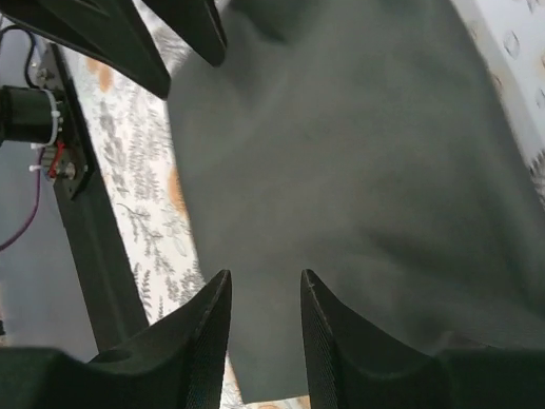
The surface at <331, 252> lies at roughly 209 mm from the camera.
The surface at <422, 8> lies at a distance from the surface at <519, 303> of about 127 mm.
From the viewpoint of this photo, the surface at <269, 155> is 238 mm away.
Comparing the surface at <519, 303> and the surface at <389, 78>, the smaller distance from the camera belongs to the surface at <519, 303>.
The direct distance between the surface at <331, 252> and the surface at <207, 105> works out to 132 mm.
The straight-line distance between the surface at <513, 152> and the surface at <269, 155> is 123 mm.
Of the pair the surface at <207, 105> and the surface at <422, 8>, the one farther out is the surface at <207, 105>.
